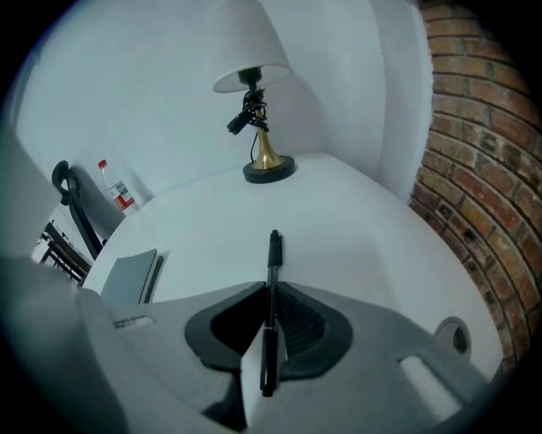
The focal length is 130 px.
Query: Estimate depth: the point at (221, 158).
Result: 379mm.
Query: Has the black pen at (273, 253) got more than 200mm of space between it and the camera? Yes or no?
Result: no
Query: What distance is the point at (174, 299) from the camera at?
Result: Estimated at 118mm.
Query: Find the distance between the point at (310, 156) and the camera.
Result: The depth is 371mm.
